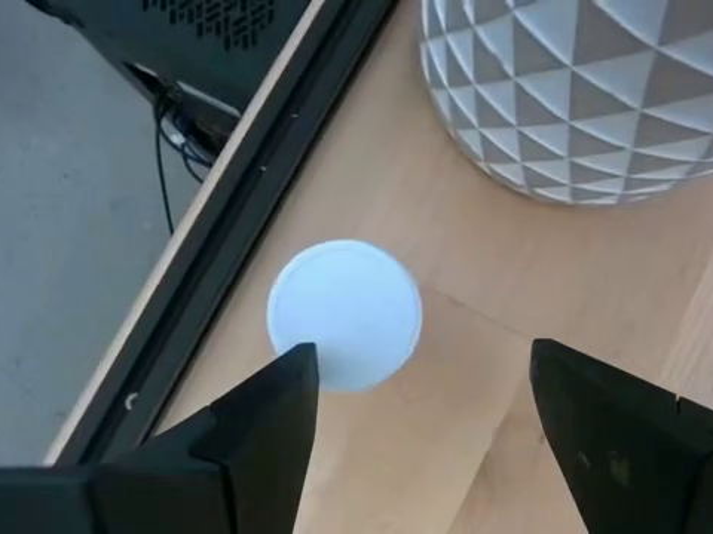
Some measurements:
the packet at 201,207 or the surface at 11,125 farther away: No packet in view.
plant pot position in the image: 640,89
